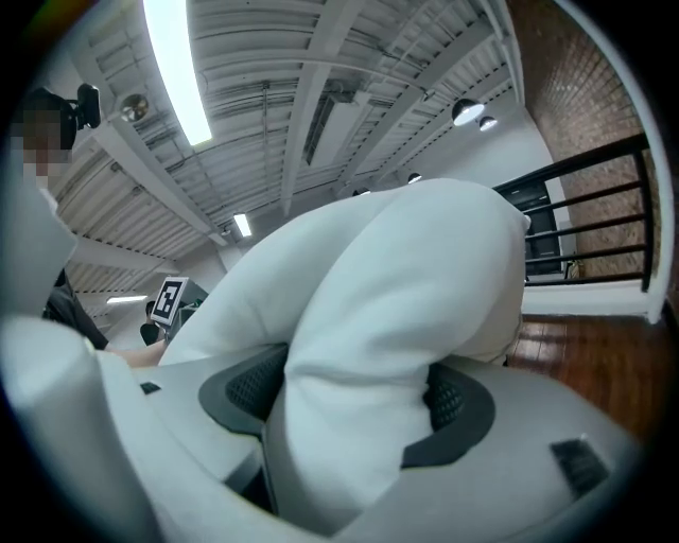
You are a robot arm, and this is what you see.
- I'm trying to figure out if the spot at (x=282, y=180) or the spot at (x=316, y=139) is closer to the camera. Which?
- the spot at (x=316, y=139)
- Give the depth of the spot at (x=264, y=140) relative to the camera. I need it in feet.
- 6.0 ft
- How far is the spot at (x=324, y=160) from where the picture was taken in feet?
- 8.8 ft
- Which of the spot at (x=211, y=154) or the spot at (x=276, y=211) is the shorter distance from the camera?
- the spot at (x=211, y=154)
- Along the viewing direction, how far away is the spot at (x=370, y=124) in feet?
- 8.3 ft
